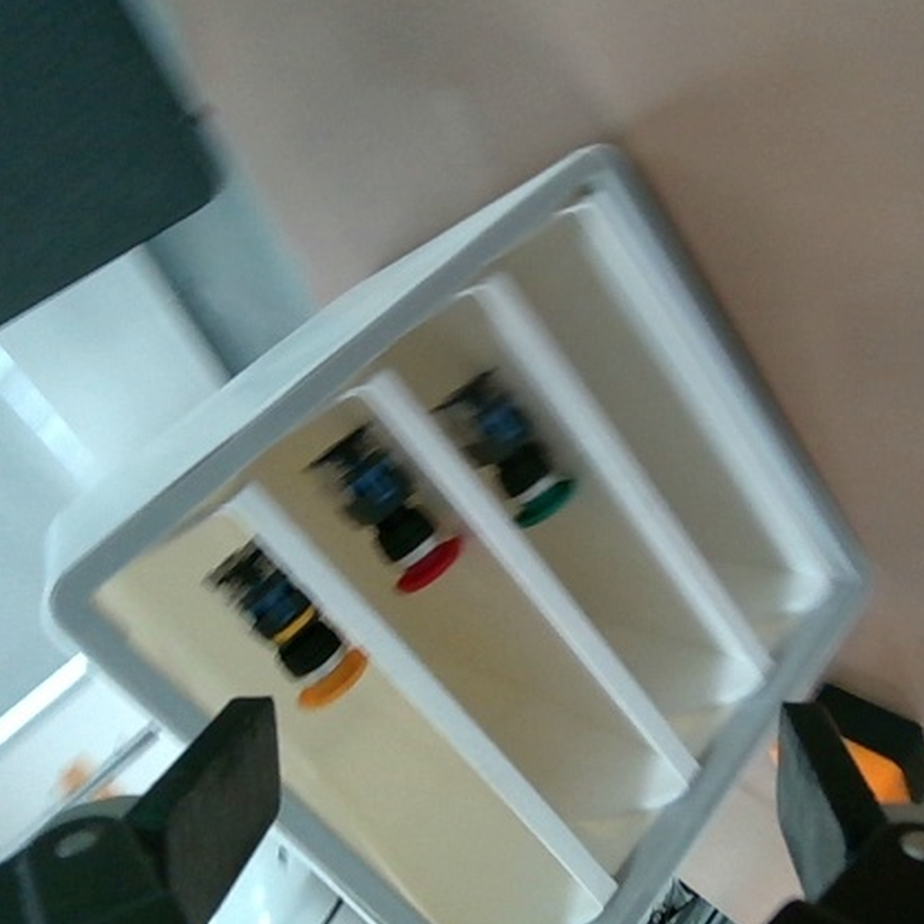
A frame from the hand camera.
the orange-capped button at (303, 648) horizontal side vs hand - left
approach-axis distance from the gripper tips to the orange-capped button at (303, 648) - 21.3 centimeters
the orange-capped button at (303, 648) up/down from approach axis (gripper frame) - down 5.7 centimeters
